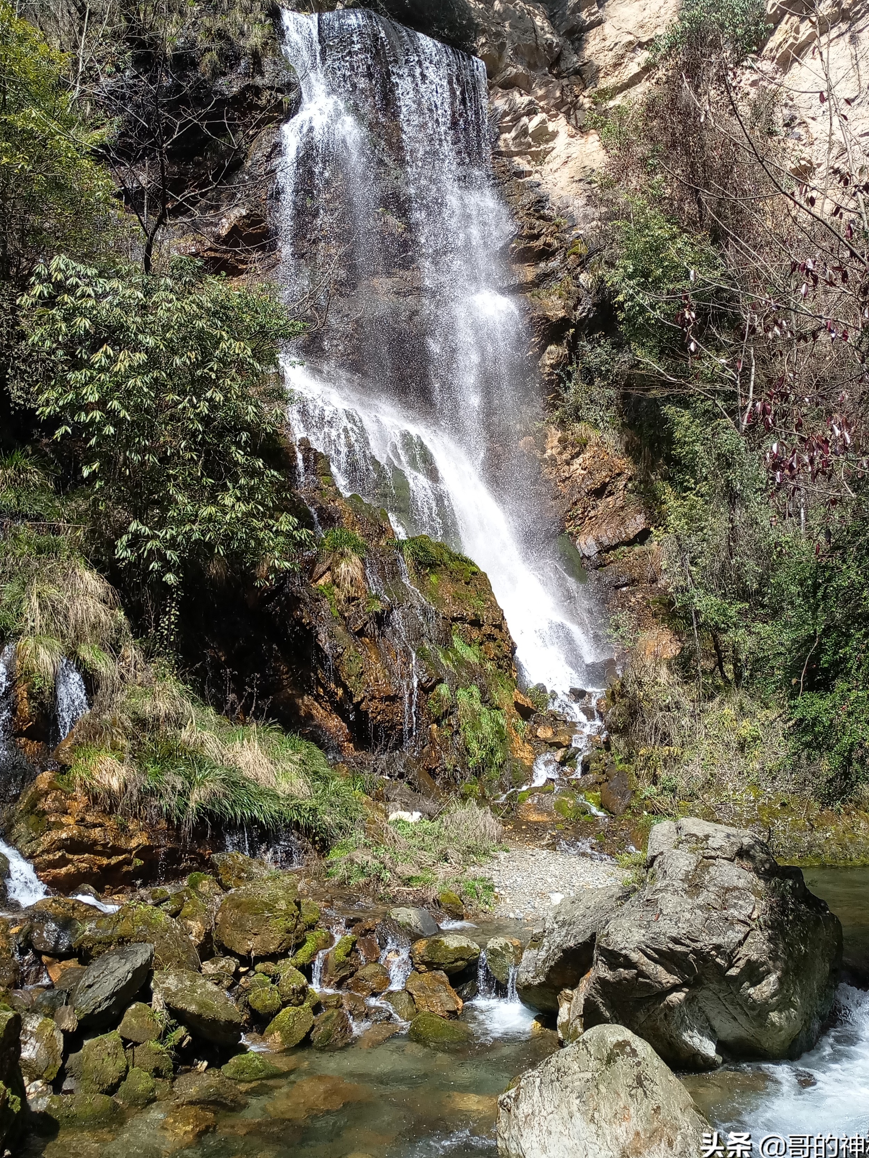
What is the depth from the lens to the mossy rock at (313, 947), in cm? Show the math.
Edges: (290, 964), (328, 930)
Real size across the line of sight ~ 36.3 cm
Size in the image = sqrt((328 - 290)**2 + (964 - 930)**2) = 51 px
Focal length ~ 860 px
Depth = focal length * real size / size in the image = 860 * 36.3 / 51 = 612.1 cm
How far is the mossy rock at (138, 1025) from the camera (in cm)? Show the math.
Edges: (123, 1015), (162, 1033)
Real size across the line of sight ~ 25.3 cm
Size in the image = sqrt((162 - 123)**2 + (1033 - 1015)**2) = 43 px
Depth = focal length * real size / size in the image = 860 * 25.3 / 43 = 506.0 cm
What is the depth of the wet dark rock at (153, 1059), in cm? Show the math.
Edges: (132, 1059), (172, 1059)
Real size across the line of sight ~ 23.3 cm
Size in the image = 172 - 132 = 40 px
Depth = focal length * real size / size in the image = 860 * 23.3 / 40 = 500.9 cm
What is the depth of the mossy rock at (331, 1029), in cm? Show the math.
Edges: (310, 1034), (352, 1034)
Real size across the line of sight ~ 27.1 cm
Size in the image = 352 - 310 = 42 px
Depth = focal length * real size / size in the image = 860 * 27.1 / 42 = 554.9 cm
